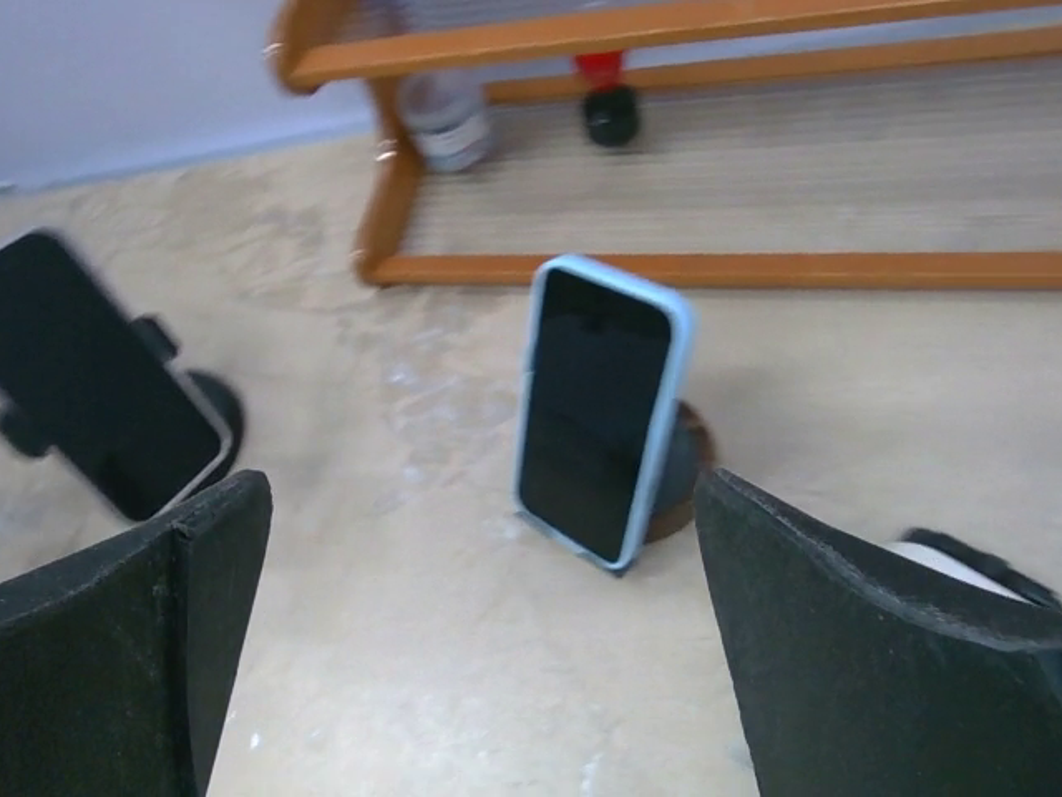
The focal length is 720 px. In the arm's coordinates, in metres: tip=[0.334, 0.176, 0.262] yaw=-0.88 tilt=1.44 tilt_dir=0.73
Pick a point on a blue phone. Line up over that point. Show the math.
Blue phone: at (596, 407)
Where the gripper would land: (641, 686)
Error right in the image: about 0.003 m
Error up in the image: about 0.105 m
Image right, in the arm's axes = (cos(yaw), sin(yaw)) = (cos(-0.88), sin(-0.88)) = (0.637, -0.771)
Image up, in the arm's axes = (-sin(yaw), cos(yaw)) = (0.771, 0.637)
Move = error right * image right + error up * image up = 0.003 * (0.637, -0.771) + 0.105 * (0.771, 0.637) = (0.083, 0.065) m
Goal = tip + move = (0.334, 0.176) + (0.083, 0.065) = (0.417, 0.241) m
Distance to move = sqrt(0.083^2 + 0.065^2) = 0.105 m
Already lined up (within 0.02 m)? 0.105 >= 0.02, so no
